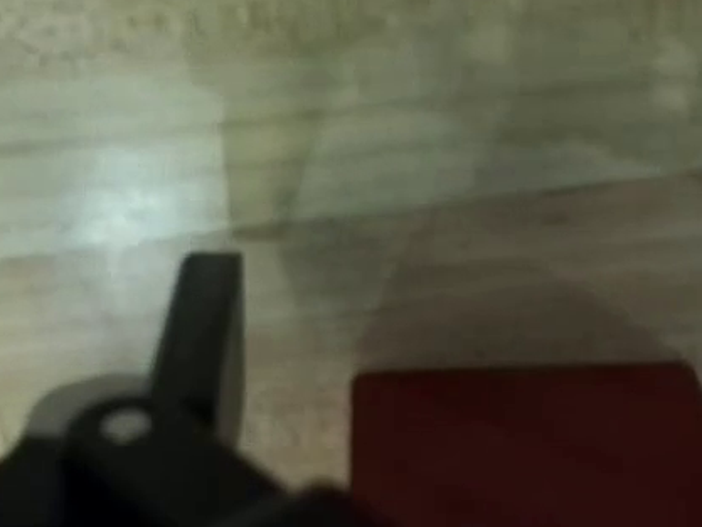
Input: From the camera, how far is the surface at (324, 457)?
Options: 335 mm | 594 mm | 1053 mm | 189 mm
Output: 189 mm
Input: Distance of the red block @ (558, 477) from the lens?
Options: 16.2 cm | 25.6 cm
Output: 16.2 cm
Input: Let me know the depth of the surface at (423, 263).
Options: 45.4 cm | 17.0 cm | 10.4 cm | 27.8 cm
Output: 17.0 cm
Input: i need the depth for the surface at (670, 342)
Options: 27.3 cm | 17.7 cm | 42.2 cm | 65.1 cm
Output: 17.7 cm
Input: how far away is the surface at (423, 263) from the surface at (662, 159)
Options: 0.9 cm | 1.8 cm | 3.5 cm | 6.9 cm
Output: 3.5 cm
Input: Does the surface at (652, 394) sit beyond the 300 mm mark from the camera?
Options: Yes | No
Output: No
